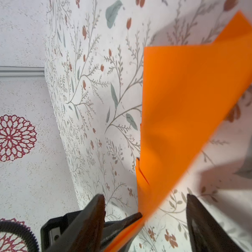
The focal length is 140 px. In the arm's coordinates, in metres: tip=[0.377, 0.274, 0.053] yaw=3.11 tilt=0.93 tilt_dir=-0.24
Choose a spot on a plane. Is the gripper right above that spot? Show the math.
Plane: at (184, 98)
Going straight down, the gripper lands at: (177, 181)
Offset right in the image ~ 0.003 m
Offset up in the image ~ 0.063 m
Image right, in the arm's axes = (cos(yaw), sin(yaw)) = (cos(3.11), sin(3.11)) = (-1.000, 0.032)
Image up, in the arm's axes = (-sin(yaw), cos(yaw)) = (-0.032, -1.000)
Move = offset right * image right + offset up * image up = 0.003 * (-1.000, 0.032) + 0.063 * (-0.032, -1.000) = (-0.005, -0.063) m
Goal = tip + move = (0.377, 0.274) + (-0.005, -0.063) = (0.372, 0.211) m
Length of the move = sqrt((-0.005)**2 + (-0.063)**2) = 0.063 m
Lined up (within 0.02 m)? 0.063 >= 0.02, so no
